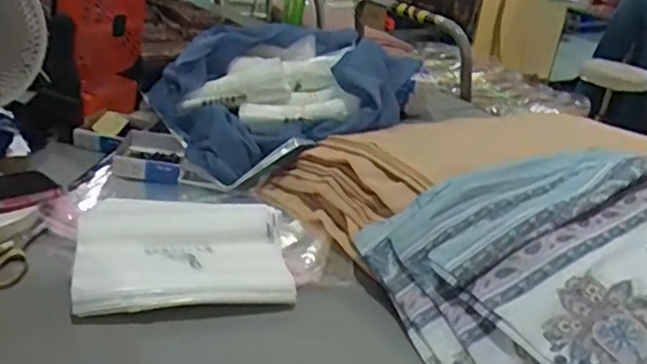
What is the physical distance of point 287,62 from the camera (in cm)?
112.9

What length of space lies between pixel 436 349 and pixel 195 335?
24.6 centimetres

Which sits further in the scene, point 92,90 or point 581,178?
point 92,90

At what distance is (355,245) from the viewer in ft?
2.500

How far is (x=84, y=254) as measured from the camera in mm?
734

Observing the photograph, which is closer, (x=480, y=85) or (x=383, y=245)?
(x=383, y=245)

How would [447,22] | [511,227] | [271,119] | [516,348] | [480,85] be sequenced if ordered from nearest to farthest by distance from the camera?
[516,348], [511,227], [271,119], [447,22], [480,85]

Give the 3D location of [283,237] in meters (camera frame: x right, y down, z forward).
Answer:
(-0.050, 0.069, 0.808)

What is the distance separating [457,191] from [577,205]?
133mm

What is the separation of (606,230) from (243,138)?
1.662 feet

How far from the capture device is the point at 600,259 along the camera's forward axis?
66.6 cm

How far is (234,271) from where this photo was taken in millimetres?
723

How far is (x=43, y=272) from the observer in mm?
729

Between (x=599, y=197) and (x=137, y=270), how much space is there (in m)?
0.528

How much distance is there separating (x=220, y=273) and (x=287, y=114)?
40.8 cm

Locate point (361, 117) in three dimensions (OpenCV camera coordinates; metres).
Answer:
(0.061, -0.102, 1.029)

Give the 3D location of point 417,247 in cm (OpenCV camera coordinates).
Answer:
(10.3, 7.3, 71.5)

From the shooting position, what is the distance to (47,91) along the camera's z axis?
984mm

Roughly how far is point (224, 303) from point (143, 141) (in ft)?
1.289

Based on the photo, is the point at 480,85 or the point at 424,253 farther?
the point at 480,85

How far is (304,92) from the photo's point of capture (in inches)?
45.65

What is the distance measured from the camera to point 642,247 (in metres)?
0.680

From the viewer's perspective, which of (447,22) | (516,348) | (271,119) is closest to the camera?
(516,348)
